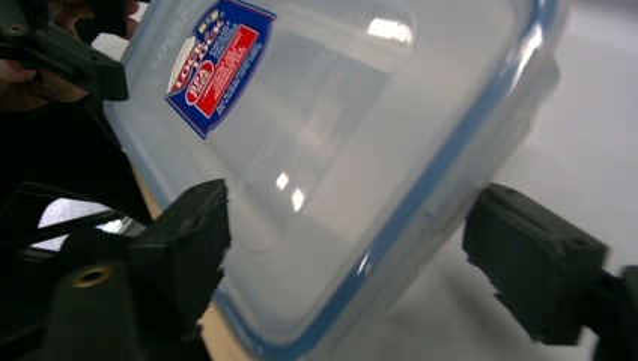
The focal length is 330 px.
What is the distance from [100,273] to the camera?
0.206 feet

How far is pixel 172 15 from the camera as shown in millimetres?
229

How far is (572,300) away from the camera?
0.209 feet

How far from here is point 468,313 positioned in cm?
12.8

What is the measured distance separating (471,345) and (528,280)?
0.072 metres

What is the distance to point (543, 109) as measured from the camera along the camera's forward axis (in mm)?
142

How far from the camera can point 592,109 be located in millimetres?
134

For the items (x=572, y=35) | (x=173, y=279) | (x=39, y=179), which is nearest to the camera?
(x=173, y=279)

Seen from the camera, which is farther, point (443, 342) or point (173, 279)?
point (443, 342)

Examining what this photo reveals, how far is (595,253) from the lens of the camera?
6.2cm

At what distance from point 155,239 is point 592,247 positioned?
84mm

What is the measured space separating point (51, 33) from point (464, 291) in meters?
0.214

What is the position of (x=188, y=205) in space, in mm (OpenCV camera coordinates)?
(-30, 6, 76)

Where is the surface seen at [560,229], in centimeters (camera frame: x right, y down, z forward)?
(5.1, 1.0, 6.8)

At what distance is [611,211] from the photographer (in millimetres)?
119

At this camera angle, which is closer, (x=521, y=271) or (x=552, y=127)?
(x=521, y=271)

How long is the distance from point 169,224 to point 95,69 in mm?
122

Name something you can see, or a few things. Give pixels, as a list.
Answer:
- box (339,151)
